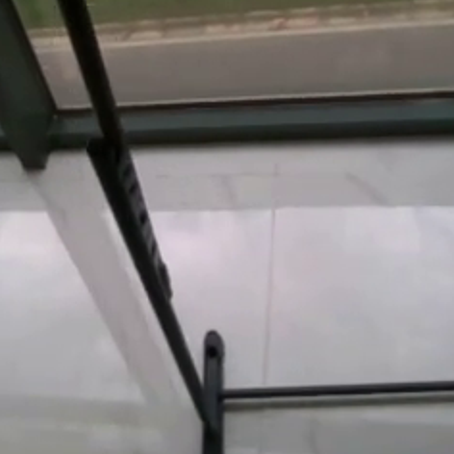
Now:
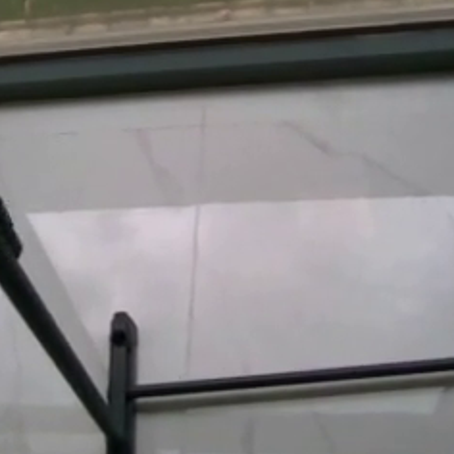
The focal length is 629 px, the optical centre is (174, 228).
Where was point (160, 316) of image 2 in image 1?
[242, 335]
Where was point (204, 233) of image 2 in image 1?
[278, 268]
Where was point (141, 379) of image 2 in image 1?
[227, 385]
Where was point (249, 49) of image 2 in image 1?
[317, 108]
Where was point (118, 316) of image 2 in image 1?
[210, 333]
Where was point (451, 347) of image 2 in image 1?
out of view
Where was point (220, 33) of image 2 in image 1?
[293, 94]
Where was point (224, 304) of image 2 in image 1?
[294, 328]
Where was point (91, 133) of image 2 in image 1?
[182, 175]
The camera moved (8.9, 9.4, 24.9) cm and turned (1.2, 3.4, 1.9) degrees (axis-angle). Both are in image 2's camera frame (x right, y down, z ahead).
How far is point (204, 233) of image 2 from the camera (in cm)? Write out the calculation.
Match in image 1: (278, 268)
Lens distortion: small
With the camera's turn undone = (278, 268) rotated by (-1.2, -3.4, -1.9) degrees = (242, 278)
Disparity in y = 278 - 233 = 45 px
Pixels from centre = 278 - 228 = 50 px
Depth = (focal length * move down - pixels from centre * move ahead) / disparity = (629 * 9.4 - 50 * 24.9) / 45 = (5912.6 - 1245) / 45 = 4667.6 / 45 = 103.7 cm
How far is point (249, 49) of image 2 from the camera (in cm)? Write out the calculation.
Match in image 1: (317, 108)
Lens distortion: small
With the camera's turn undone = (317, 108) rotated by (-1.2, -3.4, -1.9) degrees = (274, 119)
Disparity in y = 119 - 49 = 70 px
Pixels from centre = 119 - 228 = -109 px
Depth = (focal length * move down - pixels from centre * move ahead) / disparity = (629 * 9.4 - (-109) * 24.9) / 70 = (5912.6 - (-2714.1)) / 70 = 8626.7 / 70 = 123.2 cm
